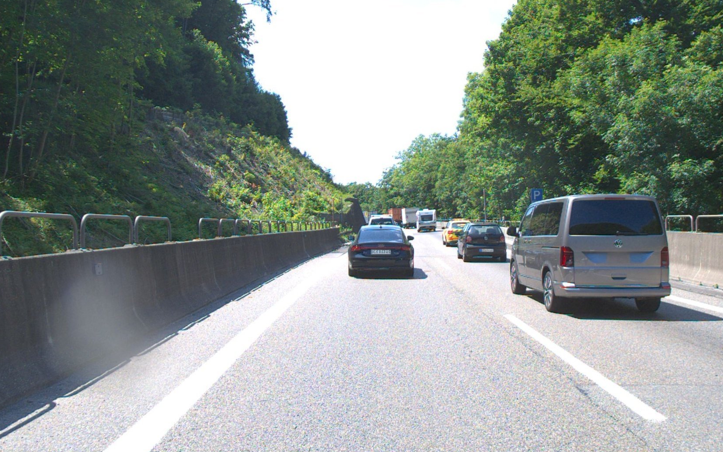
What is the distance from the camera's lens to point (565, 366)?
754 centimetres

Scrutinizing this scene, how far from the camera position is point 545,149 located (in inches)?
1896

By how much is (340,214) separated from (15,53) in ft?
117

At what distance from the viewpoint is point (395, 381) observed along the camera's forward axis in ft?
22.2

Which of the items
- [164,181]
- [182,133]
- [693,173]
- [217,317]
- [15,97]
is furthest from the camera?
[182,133]

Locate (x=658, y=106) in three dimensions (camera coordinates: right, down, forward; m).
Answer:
(13.46, -5.16, 31.92)

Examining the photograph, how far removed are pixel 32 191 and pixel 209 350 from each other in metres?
33.6

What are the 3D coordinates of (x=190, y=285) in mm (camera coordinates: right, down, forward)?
(-2955, 971, 12252)

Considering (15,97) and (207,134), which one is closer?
(15,97)

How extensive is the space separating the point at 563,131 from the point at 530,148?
1198 cm

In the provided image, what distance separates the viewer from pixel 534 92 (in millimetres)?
43925

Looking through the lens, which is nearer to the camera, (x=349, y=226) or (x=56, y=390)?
(x=56, y=390)

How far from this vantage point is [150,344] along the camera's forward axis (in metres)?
8.77

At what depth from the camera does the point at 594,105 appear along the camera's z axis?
3643cm

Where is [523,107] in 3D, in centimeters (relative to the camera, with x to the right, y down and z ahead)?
(1116, -780, 4860)

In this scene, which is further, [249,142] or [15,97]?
[249,142]

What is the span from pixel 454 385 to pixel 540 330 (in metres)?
3.85

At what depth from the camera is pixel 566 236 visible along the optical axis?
448 inches

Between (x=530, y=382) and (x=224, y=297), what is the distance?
27.7 feet

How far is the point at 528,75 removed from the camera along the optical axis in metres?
45.9

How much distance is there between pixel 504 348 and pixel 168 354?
13.1 feet

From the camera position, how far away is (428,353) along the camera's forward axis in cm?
829

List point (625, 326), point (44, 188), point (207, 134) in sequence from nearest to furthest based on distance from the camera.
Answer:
1. point (625, 326)
2. point (44, 188)
3. point (207, 134)
